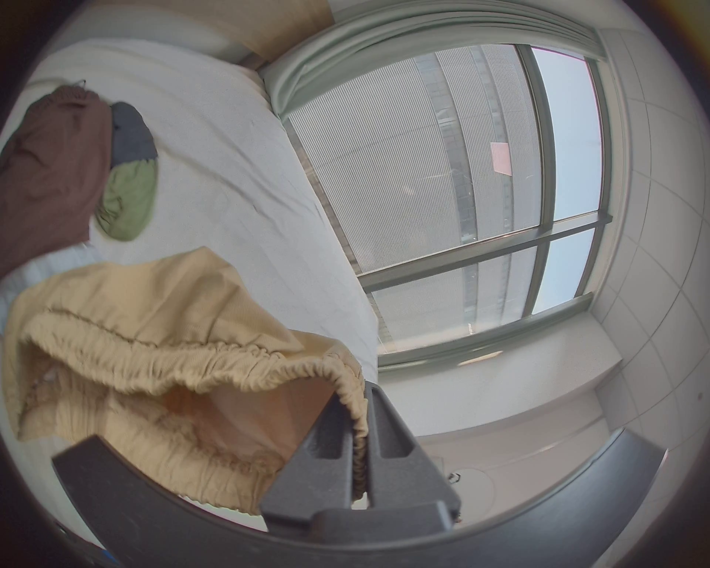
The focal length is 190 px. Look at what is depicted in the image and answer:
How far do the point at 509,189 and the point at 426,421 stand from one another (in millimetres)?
2071

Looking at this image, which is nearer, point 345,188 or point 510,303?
point 345,188

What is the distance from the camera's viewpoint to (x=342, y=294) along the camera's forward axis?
1.043 meters

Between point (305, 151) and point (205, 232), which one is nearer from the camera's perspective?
point (205, 232)

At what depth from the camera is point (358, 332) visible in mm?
1110

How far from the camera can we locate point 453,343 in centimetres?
175.9

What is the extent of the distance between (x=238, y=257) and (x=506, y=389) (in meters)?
2.231

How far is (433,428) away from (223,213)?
2106 millimetres

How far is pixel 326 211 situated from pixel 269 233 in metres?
0.767

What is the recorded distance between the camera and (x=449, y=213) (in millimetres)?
1227

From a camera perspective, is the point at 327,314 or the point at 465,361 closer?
the point at 327,314

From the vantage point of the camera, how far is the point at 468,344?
5.594ft

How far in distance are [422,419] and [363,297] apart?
4.331 feet

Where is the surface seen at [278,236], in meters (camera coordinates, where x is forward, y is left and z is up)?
(0.607, 0.257, 0.162)

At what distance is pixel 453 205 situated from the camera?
118.7 cm

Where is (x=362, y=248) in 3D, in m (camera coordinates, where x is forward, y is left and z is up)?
(1.429, -0.054, 0.271)

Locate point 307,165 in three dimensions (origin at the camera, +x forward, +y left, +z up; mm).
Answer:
(1056, 299, 746)

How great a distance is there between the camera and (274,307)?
50.6cm

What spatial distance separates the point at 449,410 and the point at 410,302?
1.116 meters

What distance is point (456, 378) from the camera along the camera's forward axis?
167.6 centimetres

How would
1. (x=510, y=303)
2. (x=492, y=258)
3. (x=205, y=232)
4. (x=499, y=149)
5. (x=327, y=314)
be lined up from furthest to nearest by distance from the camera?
(x=510, y=303), (x=492, y=258), (x=499, y=149), (x=327, y=314), (x=205, y=232)

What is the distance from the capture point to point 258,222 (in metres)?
0.521

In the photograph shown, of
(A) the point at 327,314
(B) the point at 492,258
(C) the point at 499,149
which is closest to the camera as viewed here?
(A) the point at 327,314
